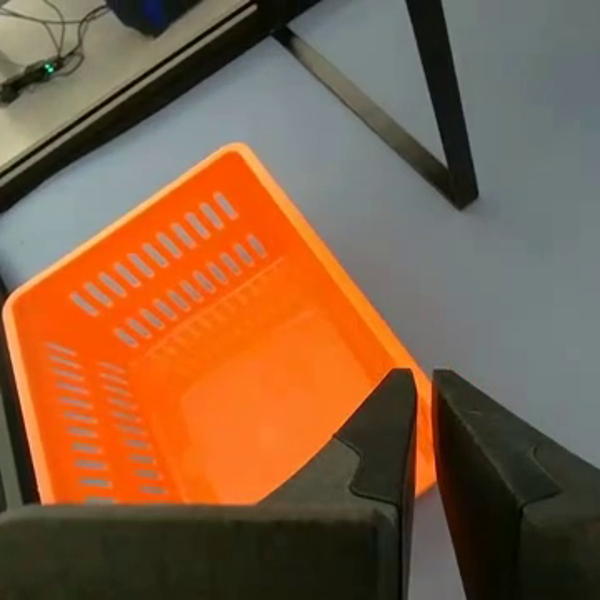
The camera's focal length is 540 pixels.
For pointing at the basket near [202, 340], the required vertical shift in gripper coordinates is down.
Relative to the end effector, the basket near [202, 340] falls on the left.
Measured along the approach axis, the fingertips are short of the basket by 4.8 in.
